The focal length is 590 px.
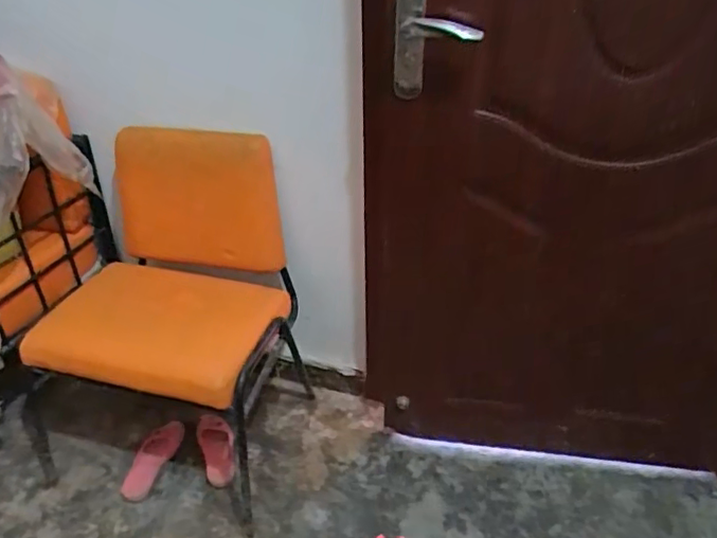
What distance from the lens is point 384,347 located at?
1536mm

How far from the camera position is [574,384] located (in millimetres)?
1370

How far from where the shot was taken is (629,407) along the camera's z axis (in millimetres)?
1368

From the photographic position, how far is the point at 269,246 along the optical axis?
1.44 m

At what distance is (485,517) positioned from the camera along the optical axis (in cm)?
136.3

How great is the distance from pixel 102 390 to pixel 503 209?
1296 millimetres

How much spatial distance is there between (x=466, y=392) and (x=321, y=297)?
17.84 inches

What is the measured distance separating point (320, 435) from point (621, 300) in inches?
31.60

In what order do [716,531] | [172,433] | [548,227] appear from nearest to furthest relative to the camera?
[548,227] → [716,531] → [172,433]

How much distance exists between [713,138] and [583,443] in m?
0.78

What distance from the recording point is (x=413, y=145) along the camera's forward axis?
113.9 cm

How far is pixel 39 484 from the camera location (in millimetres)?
1465

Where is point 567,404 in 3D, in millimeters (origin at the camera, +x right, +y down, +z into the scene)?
(489, 317, 1392)

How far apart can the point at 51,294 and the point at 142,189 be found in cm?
35.6

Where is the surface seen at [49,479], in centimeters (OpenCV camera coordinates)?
(-77.1, 52.4, 146.4)

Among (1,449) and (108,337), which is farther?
(1,449)

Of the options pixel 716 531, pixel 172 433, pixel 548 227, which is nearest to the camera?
pixel 548 227

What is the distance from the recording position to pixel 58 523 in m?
1.38

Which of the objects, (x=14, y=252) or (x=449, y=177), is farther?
(x=14, y=252)

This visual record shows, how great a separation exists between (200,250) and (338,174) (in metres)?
0.42

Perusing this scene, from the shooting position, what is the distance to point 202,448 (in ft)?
4.87

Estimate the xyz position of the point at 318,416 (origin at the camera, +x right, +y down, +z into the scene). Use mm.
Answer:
(-108, 398, 1589)

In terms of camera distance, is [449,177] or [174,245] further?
[174,245]
